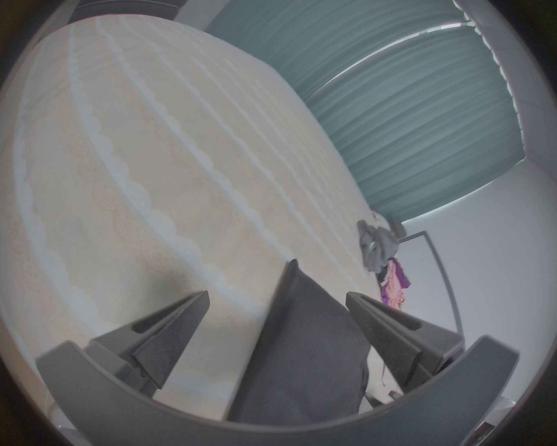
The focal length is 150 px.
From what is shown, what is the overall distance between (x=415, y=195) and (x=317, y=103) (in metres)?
1.385

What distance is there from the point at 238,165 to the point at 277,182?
0.069 meters

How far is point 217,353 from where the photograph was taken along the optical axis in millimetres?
85

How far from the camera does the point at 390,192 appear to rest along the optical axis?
4.486ft

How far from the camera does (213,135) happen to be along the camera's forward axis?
6.27 inches

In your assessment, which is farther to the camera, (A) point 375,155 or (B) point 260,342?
(A) point 375,155

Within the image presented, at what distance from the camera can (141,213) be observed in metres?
0.083

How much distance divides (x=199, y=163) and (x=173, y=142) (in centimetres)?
3.5

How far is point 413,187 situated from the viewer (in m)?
1.223

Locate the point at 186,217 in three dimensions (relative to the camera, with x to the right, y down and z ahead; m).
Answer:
(-0.073, -0.005, 0.109)

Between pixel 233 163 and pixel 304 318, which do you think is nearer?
pixel 304 318

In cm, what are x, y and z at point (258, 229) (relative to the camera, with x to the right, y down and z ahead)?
(-2.1, 0.6, 16.2)

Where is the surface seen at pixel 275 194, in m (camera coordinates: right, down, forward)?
(-0.004, -0.042, 0.209)

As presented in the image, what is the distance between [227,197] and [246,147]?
9.8 centimetres

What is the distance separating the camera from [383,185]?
1.359m

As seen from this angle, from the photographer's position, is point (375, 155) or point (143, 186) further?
point (375, 155)

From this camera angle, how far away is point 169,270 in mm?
86

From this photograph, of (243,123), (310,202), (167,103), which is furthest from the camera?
(310,202)

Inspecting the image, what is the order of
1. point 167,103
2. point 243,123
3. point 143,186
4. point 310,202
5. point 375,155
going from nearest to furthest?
point 143,186, point 167,103, point 243,123, point 310,202, point 375,155

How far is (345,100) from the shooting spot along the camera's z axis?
103.9 centimetres

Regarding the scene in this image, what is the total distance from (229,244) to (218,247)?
1.2cm

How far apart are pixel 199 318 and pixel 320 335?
15.1cm

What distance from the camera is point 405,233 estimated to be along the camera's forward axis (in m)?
1.314
